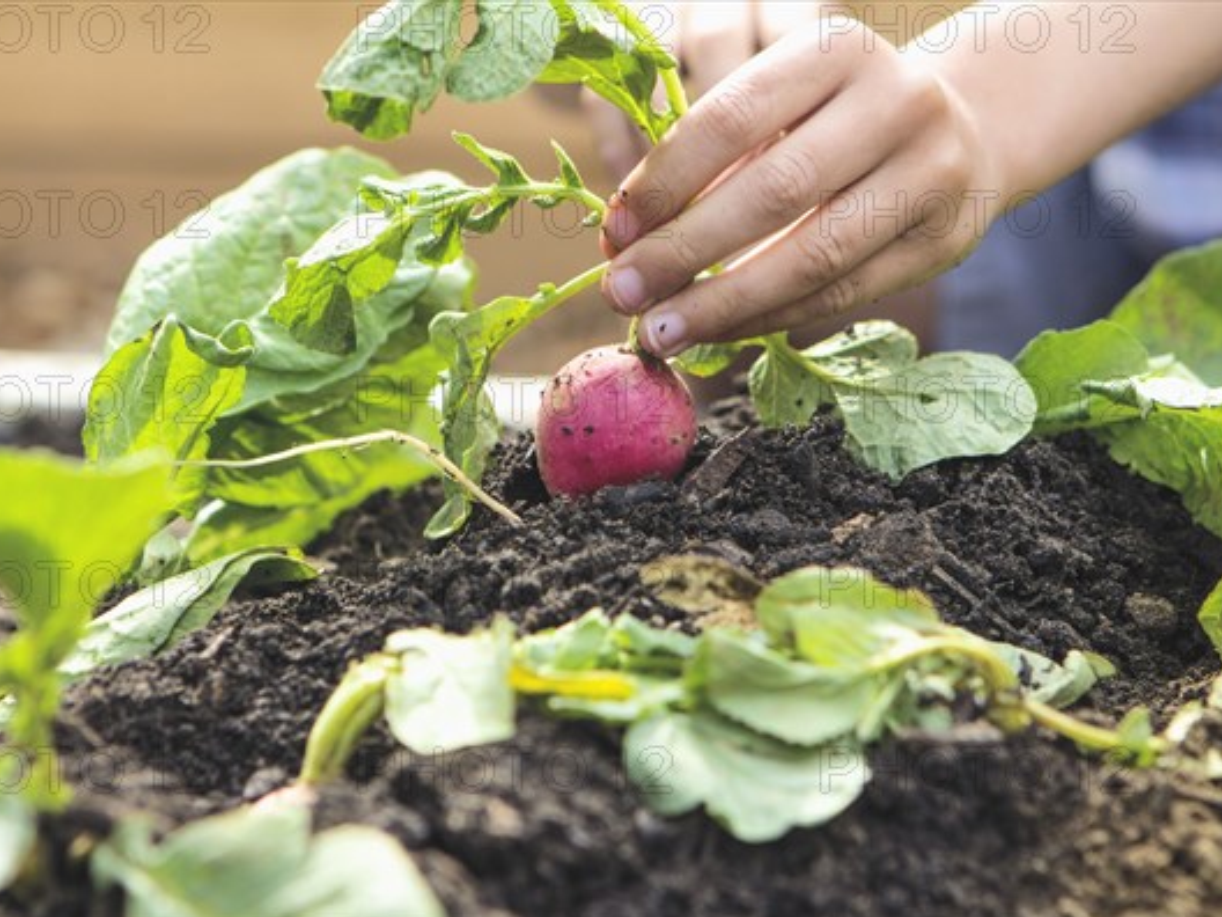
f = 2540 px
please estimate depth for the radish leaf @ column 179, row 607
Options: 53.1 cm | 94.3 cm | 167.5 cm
53.1 cm
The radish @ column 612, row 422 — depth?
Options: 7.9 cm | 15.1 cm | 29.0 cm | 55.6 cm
55.6 cm
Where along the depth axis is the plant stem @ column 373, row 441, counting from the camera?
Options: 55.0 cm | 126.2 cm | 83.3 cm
55.0 cm
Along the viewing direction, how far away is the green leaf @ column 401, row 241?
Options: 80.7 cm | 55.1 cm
55.1 cm
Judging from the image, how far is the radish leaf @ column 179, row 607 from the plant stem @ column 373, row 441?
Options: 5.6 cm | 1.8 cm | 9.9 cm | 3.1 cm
5.6 cm
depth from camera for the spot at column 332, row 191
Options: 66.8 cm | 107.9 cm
66.8 cm
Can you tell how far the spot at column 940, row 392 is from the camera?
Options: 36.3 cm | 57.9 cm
57.9 cm
